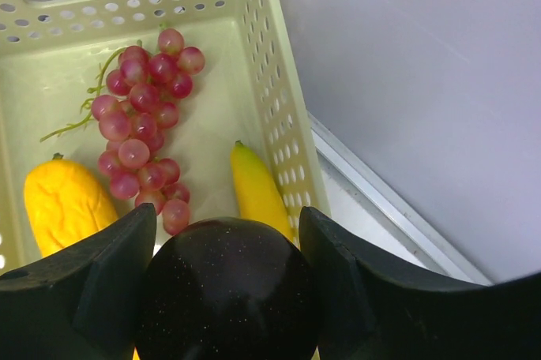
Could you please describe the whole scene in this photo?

A pale yellow-green basket with holes in its sides holds a bunch of reddish grapes, a yellow-orange oval fruit and a yellow banana-like fruit with a green tip. In the foreground, a shiny dark round object sits between two black gripper fingers. A plain grey surface is visible on the right.

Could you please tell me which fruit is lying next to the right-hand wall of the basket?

The yellow banana with a green tip

what's the forward distance to the banana located at (257, 190) from the fingertips along the gripper's pointing direction
I need it in cm.

About 5.3 cm.

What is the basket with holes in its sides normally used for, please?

Holding and carrying things

What's the fingertip-to-target distance if the target is the yellow-orange oval fruit located at (68, 202) (cm)?

I estimate 11.0 cm.

